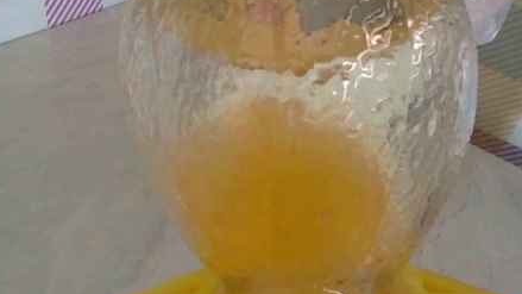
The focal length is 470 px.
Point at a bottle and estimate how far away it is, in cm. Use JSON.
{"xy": [299, 62], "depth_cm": 6.4}
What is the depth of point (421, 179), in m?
0.07
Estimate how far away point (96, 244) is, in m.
0.37
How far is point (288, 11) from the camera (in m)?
0.06
